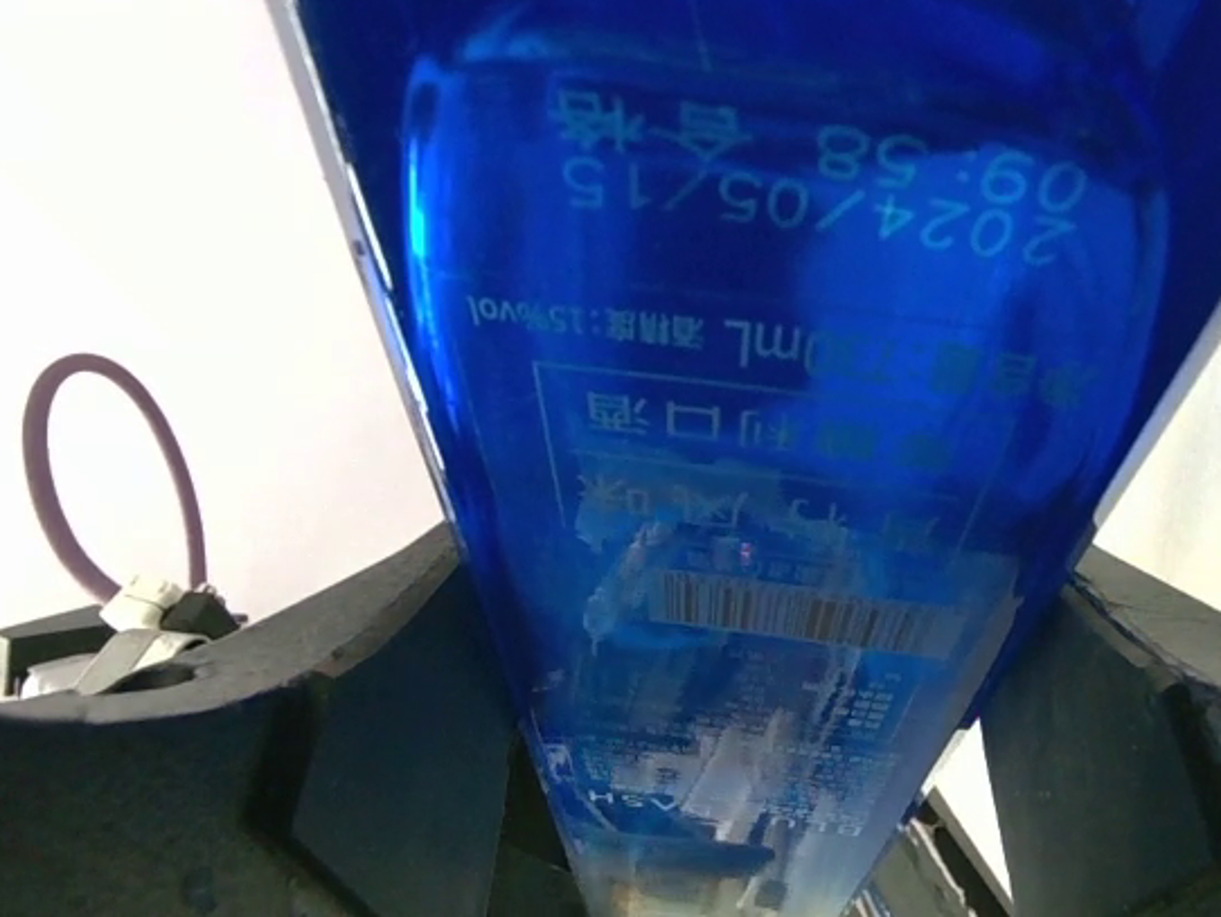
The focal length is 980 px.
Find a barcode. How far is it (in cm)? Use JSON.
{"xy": [713, 602], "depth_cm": 8.9}
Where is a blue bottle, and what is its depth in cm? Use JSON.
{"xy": [832, 127], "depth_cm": 5.4}
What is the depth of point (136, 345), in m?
0.78
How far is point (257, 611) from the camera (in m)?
0.85
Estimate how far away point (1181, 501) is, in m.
0.27
